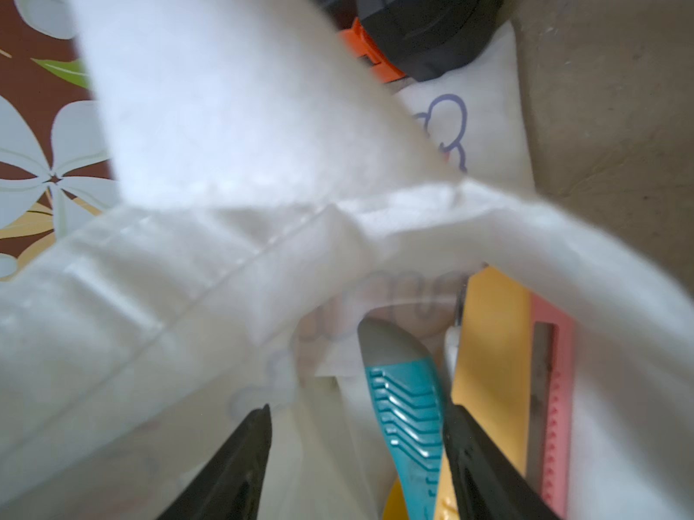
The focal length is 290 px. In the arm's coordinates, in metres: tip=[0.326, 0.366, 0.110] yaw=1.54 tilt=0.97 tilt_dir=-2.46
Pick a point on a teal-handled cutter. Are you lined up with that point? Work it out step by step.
Teal-handled cutter: at (407, 405)
Where the gripper would land, going straight down: (427, 402)
Gap right in the image: about -0.009 m
Gap up in the image: about -0.002 m
Image right, in the arm's axes = (cos(yaw), sin(yaw)) = (cos(1.54), sin(1.54)) = (0.031, 1.000)
Image up, in the arm's axes = (-sin(yaw), cos(yaw)) = (-1.000, 0.031)
Move = gap right * image right + gap up * image up = -0.009 * (0.031, 1.000) + (-0.002) * (-1.000, 0.031) = (0.002, -0.009) m
Target = tip + move = (0.326, 0.366) + (0.002, -0.009) = (0.328, 0.357) m
Distance to move = sqrt(0.002^2 + (-0.009)^2) = 0.009 m
Lined up (within 0.02 m)? 0.009 < 0.02, so yes
